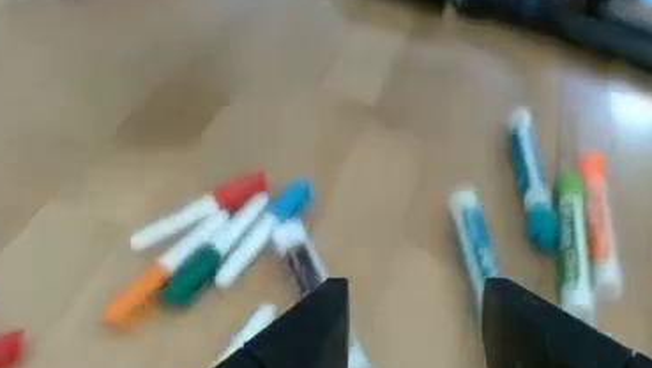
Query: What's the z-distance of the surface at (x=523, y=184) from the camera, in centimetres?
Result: 37.9 cm
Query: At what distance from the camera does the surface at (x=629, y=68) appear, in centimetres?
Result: 54.6 cm
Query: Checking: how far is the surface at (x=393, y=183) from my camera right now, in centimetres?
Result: 37.6 cm
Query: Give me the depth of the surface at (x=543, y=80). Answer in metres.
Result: 0.501 m
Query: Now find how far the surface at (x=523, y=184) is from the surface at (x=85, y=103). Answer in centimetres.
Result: 29.4 cm
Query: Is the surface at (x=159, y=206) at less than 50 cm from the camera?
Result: yes
